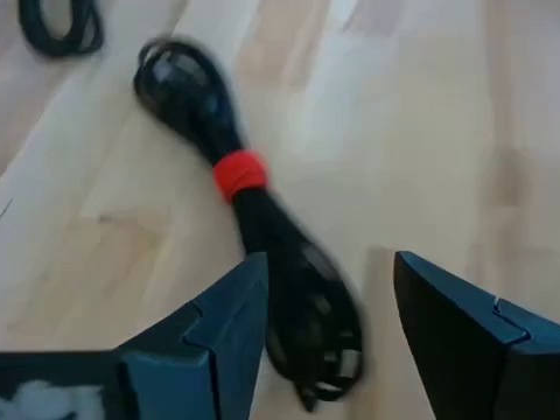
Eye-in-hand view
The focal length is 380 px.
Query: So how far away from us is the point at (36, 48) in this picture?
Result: 0.220 m
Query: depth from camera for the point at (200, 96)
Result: 0.184 m
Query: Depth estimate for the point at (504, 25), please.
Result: 0.210 m
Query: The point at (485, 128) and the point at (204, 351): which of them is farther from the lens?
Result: the point at (485, 128)
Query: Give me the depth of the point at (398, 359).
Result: 0.138 m
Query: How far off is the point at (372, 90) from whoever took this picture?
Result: 0.195 m
